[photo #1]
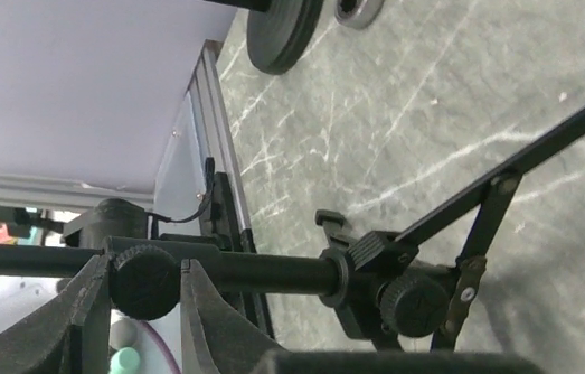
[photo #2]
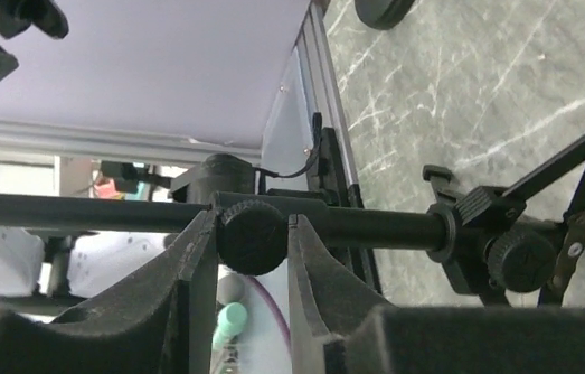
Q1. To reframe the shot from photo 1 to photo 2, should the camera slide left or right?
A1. left

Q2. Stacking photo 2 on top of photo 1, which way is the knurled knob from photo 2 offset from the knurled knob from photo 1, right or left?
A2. right

